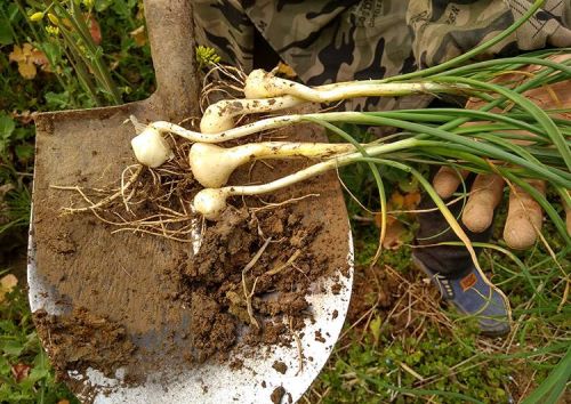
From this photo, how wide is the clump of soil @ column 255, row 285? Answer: 3.6 inches.
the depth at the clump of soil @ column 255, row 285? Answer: 22.9 inches.
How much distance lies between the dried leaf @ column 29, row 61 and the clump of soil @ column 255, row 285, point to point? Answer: 15.0 inches.
